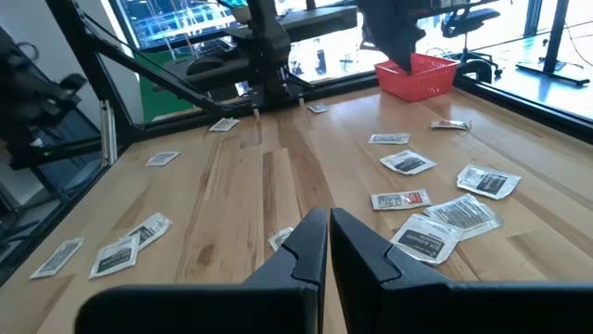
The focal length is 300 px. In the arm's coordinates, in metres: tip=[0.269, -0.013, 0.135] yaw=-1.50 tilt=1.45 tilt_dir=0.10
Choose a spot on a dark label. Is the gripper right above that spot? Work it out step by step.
Dark label: at (417, 240)
Where the gripper would land: below the image
Error right in the image ~ 0.068 m
Error up in the image ~ 0.130 m
Image right, in the arm's axes = (cos(yaw), sin(yaw)) = (cos(-1.50), sin(-1.50)) = (0.071, -0.997)
Image up, in the arm's axes = (-sin(yaw), cos(yaw)) = (0.997, 0.071)
Move = error right * image right + error up * image up = 0.068 * (0.071, -0.997) + 0.130 * (0.997, 0.071) = (0.134, -0.059) m
Goal = tip + move = (0.269, -0.013) + (0.134, -0.059) = (0.403, -0.072) m
Length of the move = sqrt(0.134**2 + (-0.059)**2) = 0.146 m
Lined up (within 0.02 m)? 0.146 >= 0.02, so no
